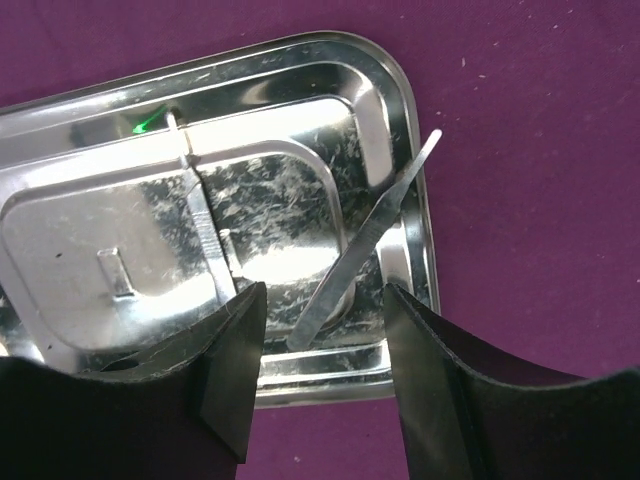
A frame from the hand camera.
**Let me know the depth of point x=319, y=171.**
It's roughly 6.6 in from the lens.

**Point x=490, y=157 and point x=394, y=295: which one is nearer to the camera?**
point x=394, y=295

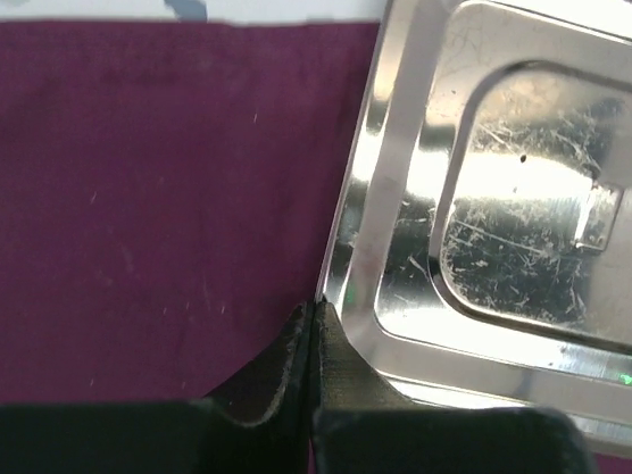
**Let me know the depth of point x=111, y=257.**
It's roughly 6.0 in from the lens.

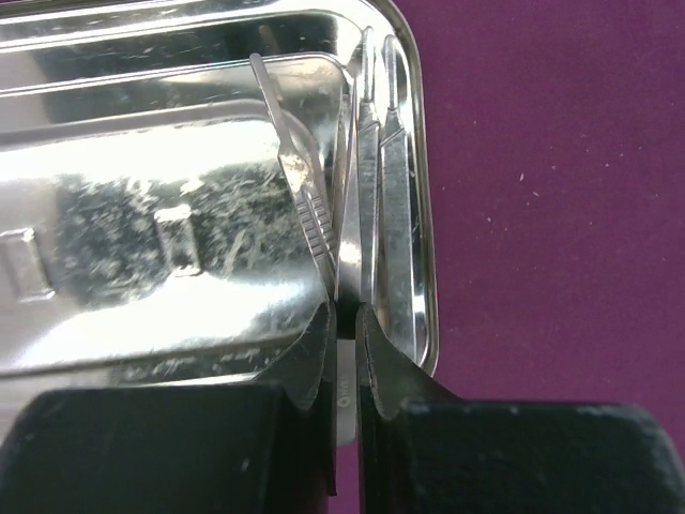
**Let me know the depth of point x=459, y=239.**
It's roughly 6.4 in from the lens.

